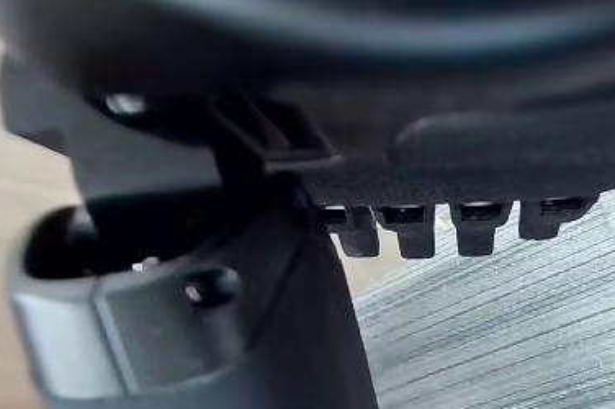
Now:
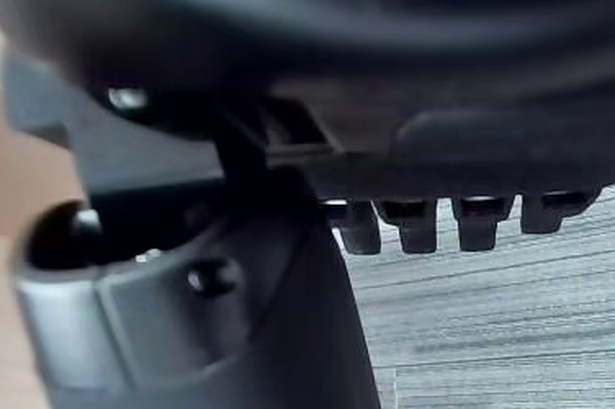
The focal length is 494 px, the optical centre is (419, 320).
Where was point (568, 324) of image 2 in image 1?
out of view
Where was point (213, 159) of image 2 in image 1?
on the gripper
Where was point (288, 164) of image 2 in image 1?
on the gripper
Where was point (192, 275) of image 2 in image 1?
on the gripper
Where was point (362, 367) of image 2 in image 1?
on the gripper
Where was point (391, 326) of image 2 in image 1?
out of view
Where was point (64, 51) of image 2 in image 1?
on the gripper
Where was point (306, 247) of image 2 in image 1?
on the gripper
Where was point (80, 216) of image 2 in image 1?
on the gripper
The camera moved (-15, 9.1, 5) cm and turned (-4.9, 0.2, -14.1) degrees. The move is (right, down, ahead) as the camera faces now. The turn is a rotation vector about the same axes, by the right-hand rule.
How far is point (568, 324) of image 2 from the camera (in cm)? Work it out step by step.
Same point in image 1: out of view, so can't triangulate
Depth ≈ 59.9 cm
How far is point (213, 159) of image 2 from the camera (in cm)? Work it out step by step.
Same point in image 1: it moves with the camera, so can't triangulate
Depth ≈ 5.1 cm
